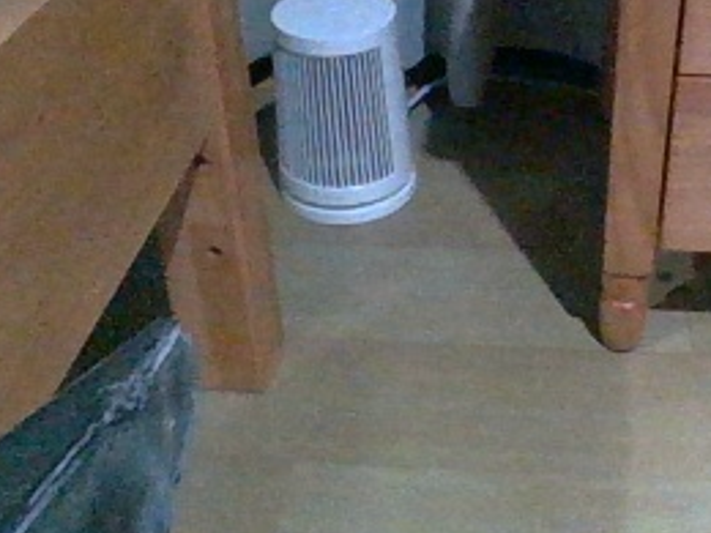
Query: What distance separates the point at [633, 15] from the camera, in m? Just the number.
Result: 0.682
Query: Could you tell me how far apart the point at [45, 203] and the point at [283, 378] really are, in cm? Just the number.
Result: 43.6
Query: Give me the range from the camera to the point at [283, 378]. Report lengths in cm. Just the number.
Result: 89.7
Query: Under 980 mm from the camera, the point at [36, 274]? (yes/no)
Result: Yes
